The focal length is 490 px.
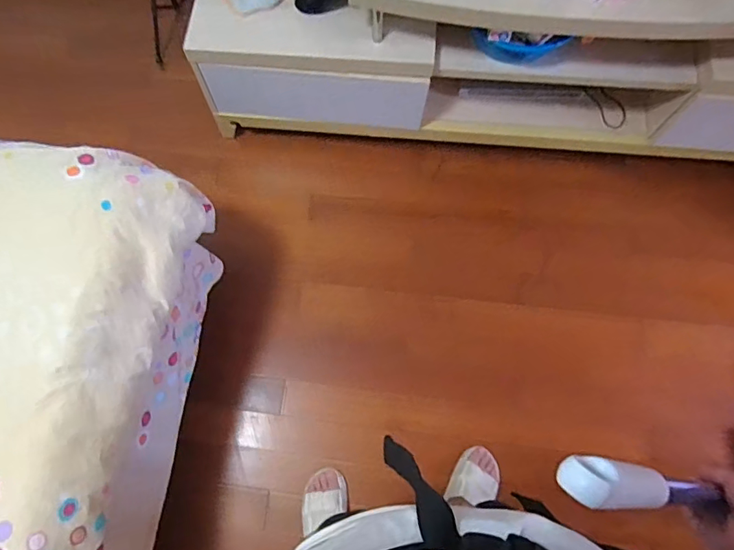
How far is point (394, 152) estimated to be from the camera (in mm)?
1450

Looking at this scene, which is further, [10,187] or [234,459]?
[234,459]

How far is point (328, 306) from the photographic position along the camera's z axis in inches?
52.92

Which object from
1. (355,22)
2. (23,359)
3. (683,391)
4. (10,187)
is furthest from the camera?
(683,391)

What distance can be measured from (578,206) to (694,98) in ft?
1.17

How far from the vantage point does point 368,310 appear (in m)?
1.34

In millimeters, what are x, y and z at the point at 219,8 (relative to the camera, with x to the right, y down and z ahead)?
(-360, -646, 1157)

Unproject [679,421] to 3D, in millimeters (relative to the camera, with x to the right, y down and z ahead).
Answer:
(759, 360, 1252)

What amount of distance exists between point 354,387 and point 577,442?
22.72 inches

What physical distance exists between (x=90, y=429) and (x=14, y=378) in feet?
0.46

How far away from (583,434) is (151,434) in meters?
1.04

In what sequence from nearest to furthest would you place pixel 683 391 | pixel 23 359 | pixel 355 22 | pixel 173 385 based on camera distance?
pixel 23 359 < pixel 173 385 < pixel 355 22 < pixel 683 391

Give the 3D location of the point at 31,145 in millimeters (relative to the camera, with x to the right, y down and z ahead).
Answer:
(-612, -235, 839)

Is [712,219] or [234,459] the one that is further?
[712,219]

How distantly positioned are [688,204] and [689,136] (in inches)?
7.40

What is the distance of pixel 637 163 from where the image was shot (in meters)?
1.41

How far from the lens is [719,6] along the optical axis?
97.9 cm

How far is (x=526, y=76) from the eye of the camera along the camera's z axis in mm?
1216

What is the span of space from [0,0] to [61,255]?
205.9cm

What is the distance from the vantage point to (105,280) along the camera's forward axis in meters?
0.78

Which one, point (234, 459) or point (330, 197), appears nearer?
point (234, 459)

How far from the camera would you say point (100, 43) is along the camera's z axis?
224.5 centimetres

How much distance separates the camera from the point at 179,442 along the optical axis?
109.9 cm
